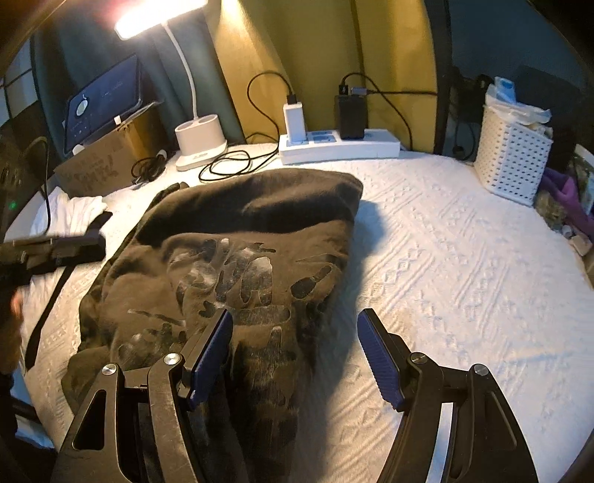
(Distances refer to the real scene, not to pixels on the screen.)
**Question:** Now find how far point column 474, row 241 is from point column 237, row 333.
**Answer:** About 9.3 inches

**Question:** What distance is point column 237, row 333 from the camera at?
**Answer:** About 4.8 inches

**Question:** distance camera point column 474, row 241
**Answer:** About 7.2 inches

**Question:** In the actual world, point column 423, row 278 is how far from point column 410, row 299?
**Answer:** About 1.0 inches

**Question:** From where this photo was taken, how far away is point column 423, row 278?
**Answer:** About 6.7 inches

